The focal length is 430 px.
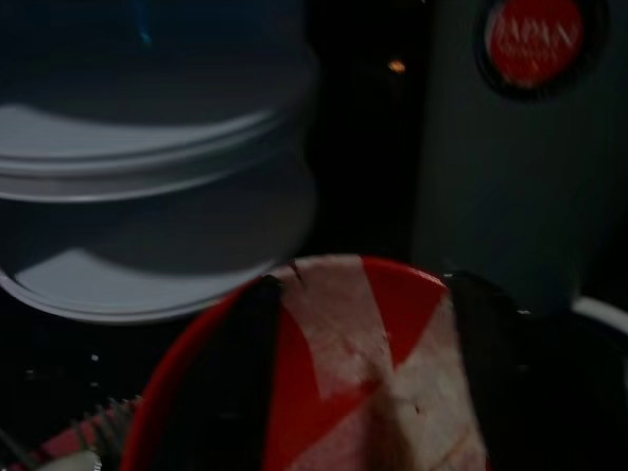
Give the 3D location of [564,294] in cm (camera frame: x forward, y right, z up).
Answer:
(24.6, 14.5, -3.4)

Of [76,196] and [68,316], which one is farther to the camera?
[68,316]

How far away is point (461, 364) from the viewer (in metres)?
0.089

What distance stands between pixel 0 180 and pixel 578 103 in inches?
9.65

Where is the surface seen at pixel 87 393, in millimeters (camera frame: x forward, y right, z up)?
(234, -121, -84)

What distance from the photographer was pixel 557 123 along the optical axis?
0.171 m

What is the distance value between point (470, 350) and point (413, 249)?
21.2cm

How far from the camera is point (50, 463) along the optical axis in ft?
0.621

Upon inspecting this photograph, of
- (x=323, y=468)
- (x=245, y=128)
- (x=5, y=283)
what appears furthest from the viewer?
(x=5, y=283)

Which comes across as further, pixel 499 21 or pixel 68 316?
pixel 68 316

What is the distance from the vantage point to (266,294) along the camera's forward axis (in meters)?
0.096

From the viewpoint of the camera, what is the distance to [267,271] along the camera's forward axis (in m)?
0.271

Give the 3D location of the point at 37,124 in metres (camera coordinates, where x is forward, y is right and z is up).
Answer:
(0.210, -0.133, 0.053)

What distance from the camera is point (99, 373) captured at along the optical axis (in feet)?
0.797

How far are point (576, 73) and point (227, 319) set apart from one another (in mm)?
156

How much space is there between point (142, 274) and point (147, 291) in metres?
0.014

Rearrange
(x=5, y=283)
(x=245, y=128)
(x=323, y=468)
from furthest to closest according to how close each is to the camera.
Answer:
1. (x=5, y=283)
2. (x=245, y=128)
3. (x=323, y=468)

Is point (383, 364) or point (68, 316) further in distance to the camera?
point (68, 316)

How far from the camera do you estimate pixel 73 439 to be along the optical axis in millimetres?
199

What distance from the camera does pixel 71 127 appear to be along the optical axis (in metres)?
0.207

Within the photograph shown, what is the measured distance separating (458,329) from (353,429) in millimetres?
98

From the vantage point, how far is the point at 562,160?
179 millimetres

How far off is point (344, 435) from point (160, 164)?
140 millimetres
